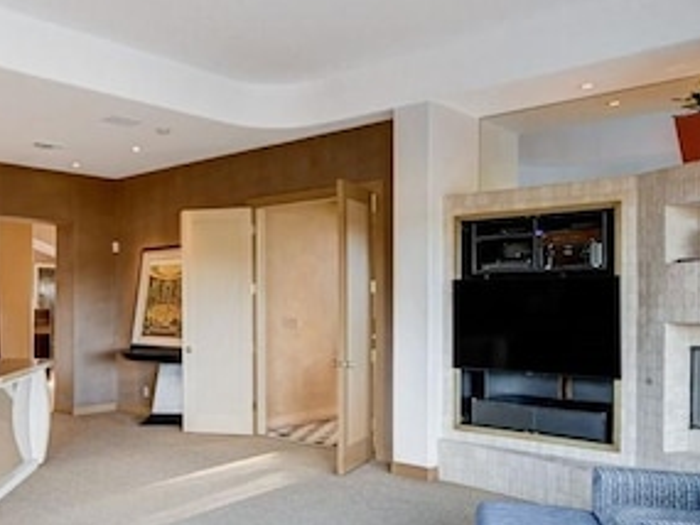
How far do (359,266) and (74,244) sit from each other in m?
3.79

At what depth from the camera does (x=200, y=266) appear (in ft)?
24.4

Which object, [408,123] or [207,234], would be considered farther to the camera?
[207,234]

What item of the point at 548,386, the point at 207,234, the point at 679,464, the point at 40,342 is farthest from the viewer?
the point at 40,342

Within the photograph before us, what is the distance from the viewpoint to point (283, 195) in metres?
7.17

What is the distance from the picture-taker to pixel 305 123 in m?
6.60

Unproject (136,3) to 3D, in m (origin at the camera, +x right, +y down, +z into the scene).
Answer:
(-1.37, -1.64, 4.65)

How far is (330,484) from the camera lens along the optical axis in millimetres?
5610

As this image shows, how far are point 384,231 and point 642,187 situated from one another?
2.01 metres

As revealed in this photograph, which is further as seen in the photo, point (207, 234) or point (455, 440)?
point (207, 234)

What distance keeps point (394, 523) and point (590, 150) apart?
4445mm

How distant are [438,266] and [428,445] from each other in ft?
4.58

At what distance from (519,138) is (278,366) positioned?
3370 millimetres

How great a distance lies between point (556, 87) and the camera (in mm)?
5735

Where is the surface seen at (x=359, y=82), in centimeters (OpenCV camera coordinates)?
(4, -147, 628)

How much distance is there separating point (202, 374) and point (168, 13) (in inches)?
149

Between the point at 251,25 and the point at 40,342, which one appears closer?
the point at 251,25

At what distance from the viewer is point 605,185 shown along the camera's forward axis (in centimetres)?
554

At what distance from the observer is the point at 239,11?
4.88 meters

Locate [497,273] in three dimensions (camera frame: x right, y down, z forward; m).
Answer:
(1.07, 0.09, 5.96)

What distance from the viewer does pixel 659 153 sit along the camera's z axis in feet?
24.5

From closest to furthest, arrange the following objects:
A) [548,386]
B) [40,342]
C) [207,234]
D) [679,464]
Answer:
[679,464]
[548,386]
[207,234]
[40,342]

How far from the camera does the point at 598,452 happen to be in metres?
5.44
